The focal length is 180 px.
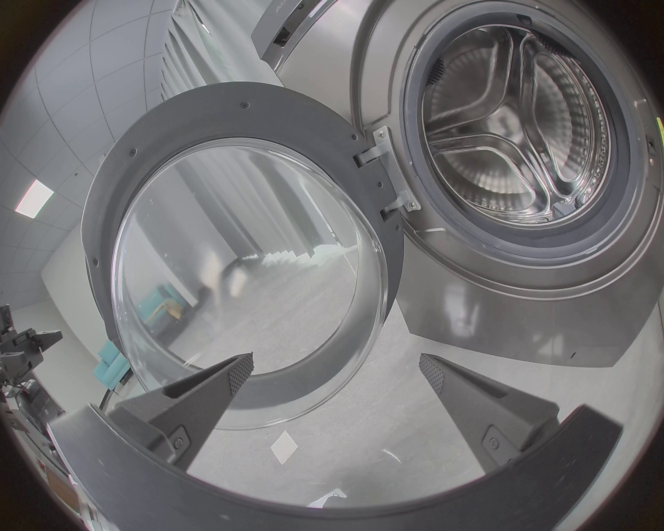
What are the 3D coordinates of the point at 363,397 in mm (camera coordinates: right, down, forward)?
(88, 372, 430)

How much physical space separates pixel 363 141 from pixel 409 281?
10.60 inches

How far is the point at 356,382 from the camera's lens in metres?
0.48

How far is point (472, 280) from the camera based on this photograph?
8.63 inches

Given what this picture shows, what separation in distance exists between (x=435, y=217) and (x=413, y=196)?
4.0 centimetres

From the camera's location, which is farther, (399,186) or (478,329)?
(478,329)

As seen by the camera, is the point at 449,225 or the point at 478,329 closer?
the point at 449,225

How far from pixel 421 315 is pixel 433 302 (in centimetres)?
7.0

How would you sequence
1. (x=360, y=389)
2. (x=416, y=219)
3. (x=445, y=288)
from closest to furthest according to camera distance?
(x=416, y=219) → (x=445, y=288) → (x=360, y=389)

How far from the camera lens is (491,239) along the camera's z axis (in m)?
0.19

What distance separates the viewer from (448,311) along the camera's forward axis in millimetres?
322

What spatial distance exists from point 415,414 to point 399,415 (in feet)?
0.13

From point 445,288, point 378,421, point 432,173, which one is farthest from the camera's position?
point 378,421

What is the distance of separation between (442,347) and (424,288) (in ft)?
0.80

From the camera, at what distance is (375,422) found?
1.166 feet

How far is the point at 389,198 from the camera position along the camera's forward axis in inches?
8.86

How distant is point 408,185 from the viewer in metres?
0.21

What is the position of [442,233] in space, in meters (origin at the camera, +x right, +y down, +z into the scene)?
(0.149, -0.043, 0.219)

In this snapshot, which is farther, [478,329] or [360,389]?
[360,389]

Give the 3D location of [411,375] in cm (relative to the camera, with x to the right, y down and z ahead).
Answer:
(21.5, 30.0, 41.7)

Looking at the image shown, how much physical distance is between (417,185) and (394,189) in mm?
32

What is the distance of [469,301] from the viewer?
9.89 inches

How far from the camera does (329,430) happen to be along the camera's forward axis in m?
0.38
